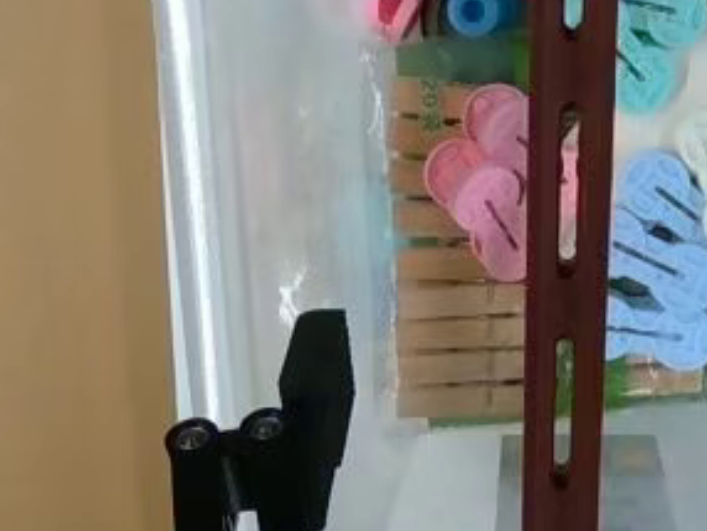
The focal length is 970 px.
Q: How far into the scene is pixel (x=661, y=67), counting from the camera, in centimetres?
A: approx. 33.7 cm
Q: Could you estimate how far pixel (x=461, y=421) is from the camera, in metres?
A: approx. 0.387 m
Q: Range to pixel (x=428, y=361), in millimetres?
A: approx. 380 mm
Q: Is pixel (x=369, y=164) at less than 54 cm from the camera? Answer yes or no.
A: yes
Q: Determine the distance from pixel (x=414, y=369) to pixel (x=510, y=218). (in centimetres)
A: approx. 7.8 cm
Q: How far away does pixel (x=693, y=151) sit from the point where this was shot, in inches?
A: approx. 13.5 in
